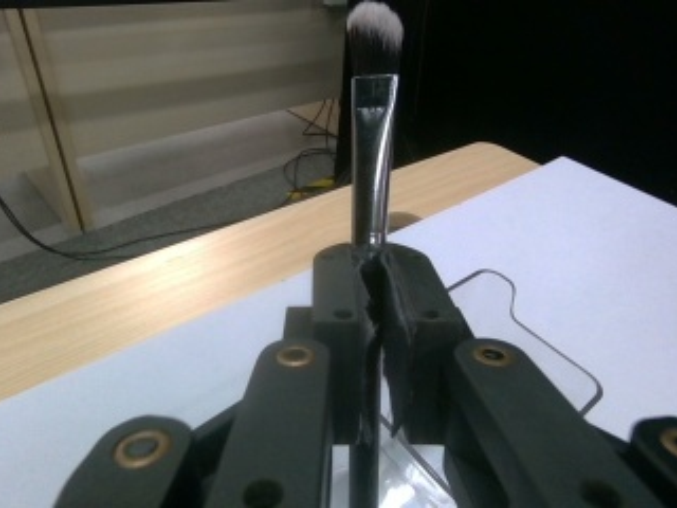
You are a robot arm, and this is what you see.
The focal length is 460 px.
Would the makeup brush @ (373,159) be more than 0.15 metres from the camera in this shot? Answer: nope
Would pixel (339,43) be more than 4 metres from the camera in this shot? Answer: nope
Would pixel (502,174) be more than 0.4 metres from the camera in this shot? Answer: yep
Would pixel (451,384) be more than 0.06 metres from the camera in this shot? Answer: yep
Would pixel (149,58) be more than 2 metres from the camera in this shot? Answer: nope
Would pixel (271,111) be more than 0.68 metres from the camera in this shot? Answer: yep
If I'm looking through this camera, how far away is pixel (104,45)? Answer: about 1.158 metres
Checking: how far is pixel (424,394) from my camera right now? Answer: about 0.081 metres
